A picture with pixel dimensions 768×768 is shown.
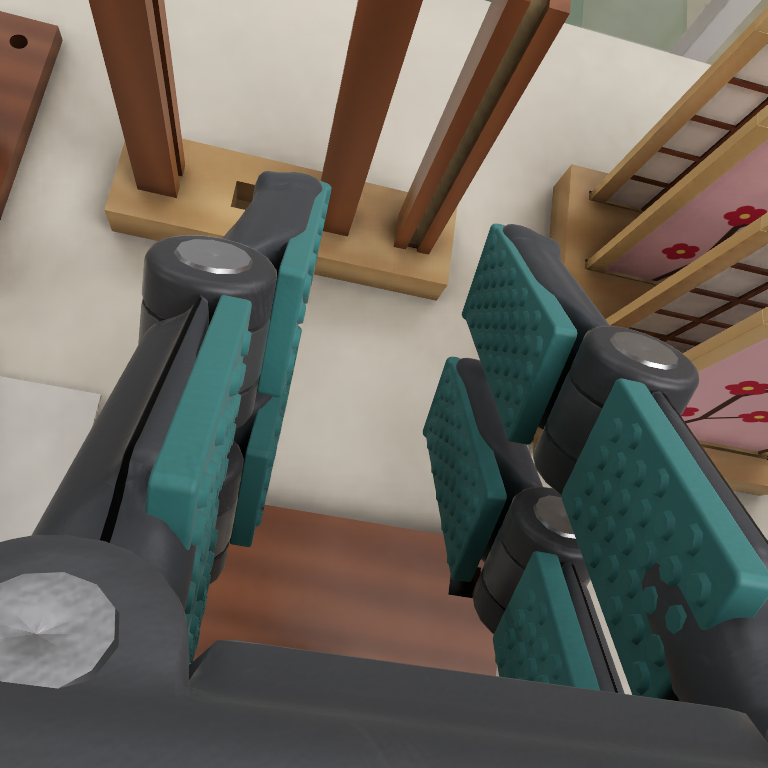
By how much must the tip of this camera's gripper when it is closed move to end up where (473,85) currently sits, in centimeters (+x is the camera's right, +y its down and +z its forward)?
(3.6, -11.6, 15.2)

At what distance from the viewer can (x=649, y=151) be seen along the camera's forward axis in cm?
39.6

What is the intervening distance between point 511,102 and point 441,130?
46 mm

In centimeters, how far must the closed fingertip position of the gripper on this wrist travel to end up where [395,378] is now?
29.3

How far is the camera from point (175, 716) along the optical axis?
3.4cm

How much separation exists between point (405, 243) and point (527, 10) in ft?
0.57

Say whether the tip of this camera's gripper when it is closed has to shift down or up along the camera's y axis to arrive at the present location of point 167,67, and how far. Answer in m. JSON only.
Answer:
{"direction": "up", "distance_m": 0.140}

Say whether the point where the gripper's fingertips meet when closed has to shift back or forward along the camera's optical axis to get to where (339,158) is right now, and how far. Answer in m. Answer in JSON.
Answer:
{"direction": "forward", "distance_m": 0.212}

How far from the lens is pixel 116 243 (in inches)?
16.15

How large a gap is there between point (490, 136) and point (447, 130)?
0.063ft

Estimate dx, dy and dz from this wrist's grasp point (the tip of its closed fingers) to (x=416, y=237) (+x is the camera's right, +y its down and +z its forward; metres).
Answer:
(0.019, -0.083, 0.284)

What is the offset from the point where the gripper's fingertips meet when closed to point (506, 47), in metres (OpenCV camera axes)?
(0.046, -0.121, 0.131)

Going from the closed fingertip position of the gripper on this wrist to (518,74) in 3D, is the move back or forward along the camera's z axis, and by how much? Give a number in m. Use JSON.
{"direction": "forward", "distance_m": 0.143}

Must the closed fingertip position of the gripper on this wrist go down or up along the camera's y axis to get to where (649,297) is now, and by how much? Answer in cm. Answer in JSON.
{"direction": "up", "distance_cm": 3.9}

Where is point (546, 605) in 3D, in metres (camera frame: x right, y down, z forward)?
(0.022, 0.030, 0.094)

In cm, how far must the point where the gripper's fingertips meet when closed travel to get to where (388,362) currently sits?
29.5

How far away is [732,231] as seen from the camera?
0.38 meters

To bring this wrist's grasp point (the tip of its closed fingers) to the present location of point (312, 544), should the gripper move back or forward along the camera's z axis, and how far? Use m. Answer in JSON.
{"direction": "forward", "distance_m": 0.230}

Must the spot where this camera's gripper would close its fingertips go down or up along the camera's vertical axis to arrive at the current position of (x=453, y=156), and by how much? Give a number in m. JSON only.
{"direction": "up", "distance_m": 0.105}

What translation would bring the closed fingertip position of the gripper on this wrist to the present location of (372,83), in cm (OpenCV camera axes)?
(-0.5, -12.0, 15.9)
